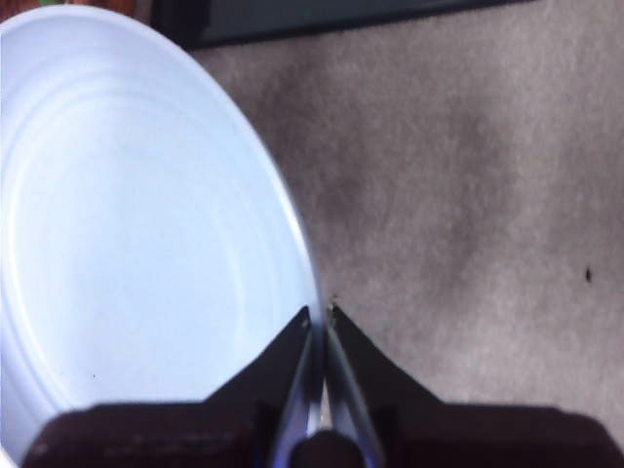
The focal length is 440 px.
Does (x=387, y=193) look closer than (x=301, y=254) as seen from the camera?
No

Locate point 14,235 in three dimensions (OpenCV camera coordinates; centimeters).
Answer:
(-13.4, 0.1, 19.3)

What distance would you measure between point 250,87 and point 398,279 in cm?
15.8

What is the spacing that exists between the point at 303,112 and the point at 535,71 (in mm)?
126

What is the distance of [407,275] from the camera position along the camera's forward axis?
22.8 cm

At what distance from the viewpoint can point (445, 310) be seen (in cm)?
21.8

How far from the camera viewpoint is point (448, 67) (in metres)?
0.228

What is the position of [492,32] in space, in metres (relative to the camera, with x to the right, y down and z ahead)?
(0.086, -0.100, 0.220)

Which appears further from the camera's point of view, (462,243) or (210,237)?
(462,243)

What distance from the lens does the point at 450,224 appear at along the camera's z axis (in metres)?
0.220

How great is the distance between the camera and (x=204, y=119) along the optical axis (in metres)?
0.147

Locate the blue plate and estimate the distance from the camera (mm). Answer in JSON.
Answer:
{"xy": [136, 224], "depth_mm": 172}

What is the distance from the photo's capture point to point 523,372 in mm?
200

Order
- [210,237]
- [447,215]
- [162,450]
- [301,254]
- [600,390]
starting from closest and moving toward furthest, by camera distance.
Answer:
[162,450] < [301,254] < [210,237] < [600,390] < [447,215]

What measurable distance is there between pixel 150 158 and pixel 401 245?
13.0 cm

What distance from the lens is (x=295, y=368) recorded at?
9.2 cm

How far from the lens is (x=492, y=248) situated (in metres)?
0.211

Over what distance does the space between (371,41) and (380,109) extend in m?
0.041
